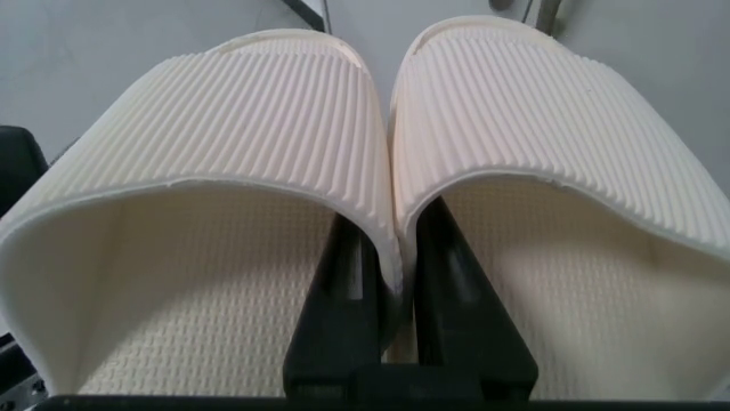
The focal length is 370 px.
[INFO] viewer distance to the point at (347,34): 19.2 inches
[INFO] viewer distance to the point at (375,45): 17.5 inches
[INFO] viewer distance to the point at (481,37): 5.9 inches
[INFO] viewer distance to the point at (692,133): 8.5 inches
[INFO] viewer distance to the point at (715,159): 8.4 inches
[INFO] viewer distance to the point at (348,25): 18.5 inches
